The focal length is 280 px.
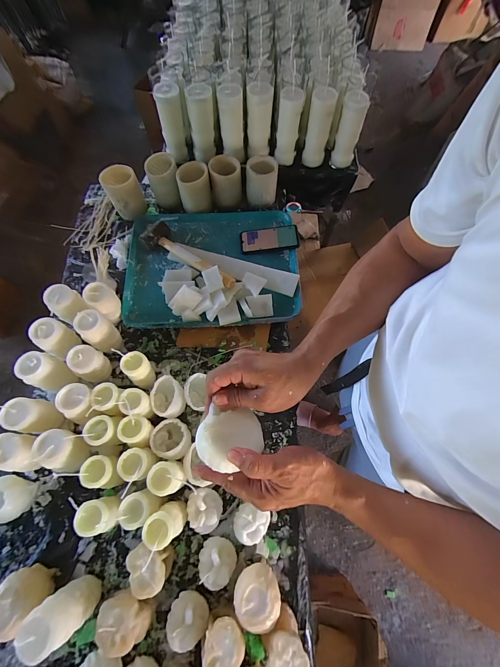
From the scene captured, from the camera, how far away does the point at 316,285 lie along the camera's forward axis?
1031 mm

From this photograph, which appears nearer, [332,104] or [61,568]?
[61,568]

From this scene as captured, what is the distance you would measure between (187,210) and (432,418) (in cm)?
82.6

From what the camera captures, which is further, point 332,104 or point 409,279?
point 332,104

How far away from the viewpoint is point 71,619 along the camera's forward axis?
0.43 metres

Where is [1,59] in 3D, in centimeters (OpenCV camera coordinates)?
(-139.4, -153.6, 157.6)

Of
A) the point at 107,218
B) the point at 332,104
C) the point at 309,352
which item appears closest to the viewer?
the point at 309,352

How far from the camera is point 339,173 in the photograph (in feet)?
2.75

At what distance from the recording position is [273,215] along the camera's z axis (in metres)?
0.82

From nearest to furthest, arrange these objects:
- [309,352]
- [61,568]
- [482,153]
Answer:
1. [482,153]
2. [309,352]
3. [61,568]

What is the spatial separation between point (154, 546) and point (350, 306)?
0.48m

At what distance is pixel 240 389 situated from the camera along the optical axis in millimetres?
333

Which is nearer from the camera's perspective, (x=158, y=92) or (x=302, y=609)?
(x=302, y=609)

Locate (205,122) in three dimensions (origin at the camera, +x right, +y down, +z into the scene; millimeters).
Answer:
(-121, -577, 767)

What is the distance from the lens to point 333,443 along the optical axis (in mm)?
1282

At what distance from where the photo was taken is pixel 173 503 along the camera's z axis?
0.53 metres

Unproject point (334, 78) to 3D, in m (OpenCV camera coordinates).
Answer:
(0.212, -0.637, 0.702)

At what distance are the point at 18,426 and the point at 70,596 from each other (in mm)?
294

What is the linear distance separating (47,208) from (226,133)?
1723 mm

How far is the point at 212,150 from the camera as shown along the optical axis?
2.761ft

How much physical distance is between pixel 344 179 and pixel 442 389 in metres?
0.80

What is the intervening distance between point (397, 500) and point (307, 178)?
857 mm

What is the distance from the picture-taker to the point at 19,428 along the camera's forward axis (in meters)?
0.52
